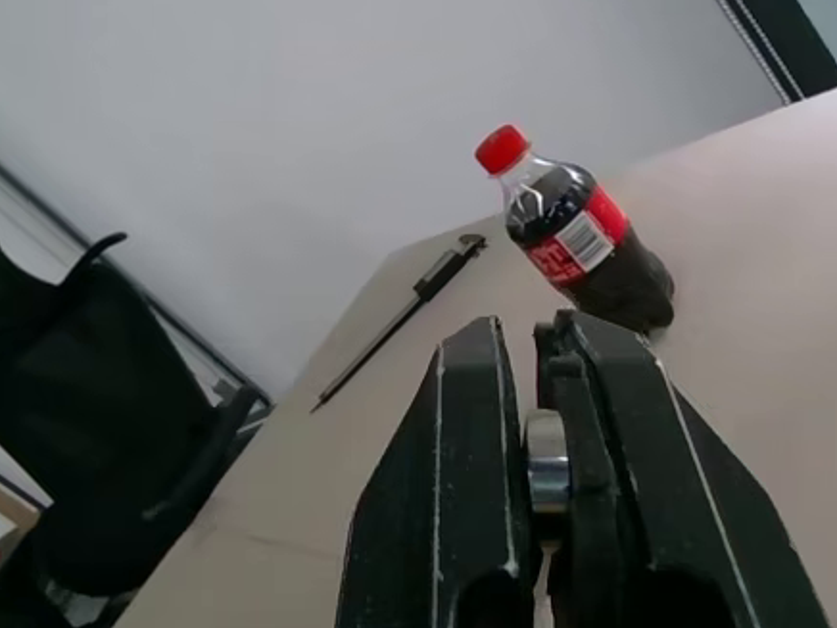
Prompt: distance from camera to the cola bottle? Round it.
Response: 42 centimetres.

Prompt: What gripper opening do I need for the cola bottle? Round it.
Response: 6 centimetres.

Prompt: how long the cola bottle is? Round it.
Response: 15 centimetres.

